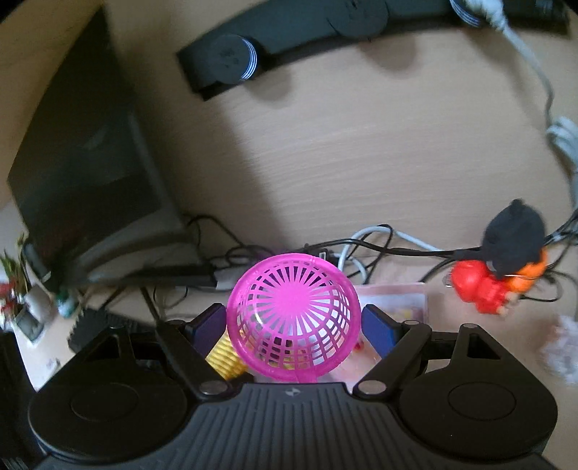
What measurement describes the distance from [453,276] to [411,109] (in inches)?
7.77

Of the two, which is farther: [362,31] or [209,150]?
[209,150]

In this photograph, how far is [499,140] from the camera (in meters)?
0.232

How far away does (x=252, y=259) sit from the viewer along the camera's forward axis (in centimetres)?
47.1

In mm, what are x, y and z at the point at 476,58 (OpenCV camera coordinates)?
(199, -201, 186)

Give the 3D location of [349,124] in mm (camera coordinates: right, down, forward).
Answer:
(68, -143, 295)

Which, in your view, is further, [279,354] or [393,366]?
[279,354]

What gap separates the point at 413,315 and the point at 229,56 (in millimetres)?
340

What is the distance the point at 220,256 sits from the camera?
0.494 meters

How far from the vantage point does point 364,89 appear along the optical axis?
0.261 meters

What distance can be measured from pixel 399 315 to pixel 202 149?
1.159ft

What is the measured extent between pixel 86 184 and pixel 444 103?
19.94 inches

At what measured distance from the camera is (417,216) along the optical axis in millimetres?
335

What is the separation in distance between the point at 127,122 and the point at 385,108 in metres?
0.302

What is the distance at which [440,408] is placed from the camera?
1.78 inches

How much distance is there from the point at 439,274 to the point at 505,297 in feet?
0.350

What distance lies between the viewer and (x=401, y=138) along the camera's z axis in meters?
0.282

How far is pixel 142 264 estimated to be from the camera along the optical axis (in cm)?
38.9

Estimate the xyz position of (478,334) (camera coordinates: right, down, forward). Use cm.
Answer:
(6.2, 3.0, 7.1)

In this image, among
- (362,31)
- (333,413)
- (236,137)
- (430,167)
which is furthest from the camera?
(236,137)

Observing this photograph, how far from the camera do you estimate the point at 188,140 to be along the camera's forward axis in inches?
14.87

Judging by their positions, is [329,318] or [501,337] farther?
[501,337]

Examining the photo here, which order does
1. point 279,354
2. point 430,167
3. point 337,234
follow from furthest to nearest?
point 337,234, point 430,167, point 279,354
